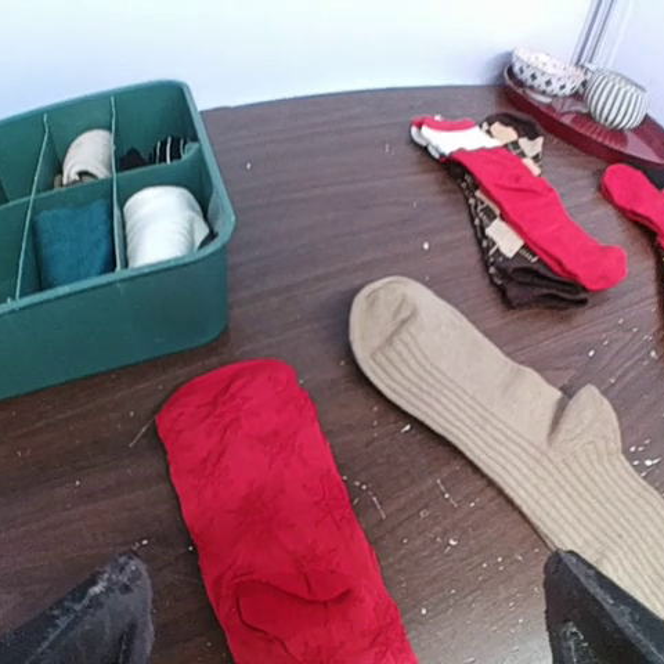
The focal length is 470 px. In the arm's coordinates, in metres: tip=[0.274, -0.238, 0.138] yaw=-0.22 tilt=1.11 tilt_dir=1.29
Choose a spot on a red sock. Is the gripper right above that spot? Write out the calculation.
Red sock: at (298, 594)
Where the gripper would land: (320, 621)
Gap right in the picture ≈ -0.011 m
Gap up in the picture ≈ 0.012 m
Picture right, in the arm's axes = (cos(yaw), sin(yaw)) = (cos(-0.22), sin(-0.22)) = (0.976, -0.218)
Picture up, in the arm's axes = (-sin(yaw), cos(yaw)) = (0.218, 0.976)
Move = gap right × picture right + gap up × picture up = -0.011 × (0.976, -0.218) + 0.012 × (0.218, 0.976) = (-0.008, 0.014) m
New position = tip + move = (0.274, -0.238) + (-0.008, 0.014) = (0.266, -0.224) m
Distance to move = √((-0.008)² + 0.014²) = 0.016 m
Lined up (within 0.02 m)? 0.016 < 0.02, so yes
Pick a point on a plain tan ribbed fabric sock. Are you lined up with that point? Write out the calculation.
Plain tan ribbed fabric sock: at (547, 446)
Where the gripper would land: (320, 621)
Gap right in the picture ≈ 0.131 m
Gap up in the picture ≈ 0.095 m
Picture right, in the arm's axes = (cos(yaw), sin(yaw)) = (cos(-0.22), sin(-0.22)) = (0.976, -0.218)
Picture up, in the arm's axes = (-sin(yaw), cos(yaw)) = (0.218, 0.976)
Move = gap right × picture right + gap up × picture up = 0.131 × (0.976, -0.218) + 0.095 × (0.218, 0.976) = (0.149, 0.064) m
New position = tip + move = (0.274, -0.238) + (0.149, 0.064) = (0.423, -0.174) m
Distance to move = √(0.149² + 0.064²) = 0.162 m
Lined up (within 0.02 m)? 0.162 ≥ 0.02, so no
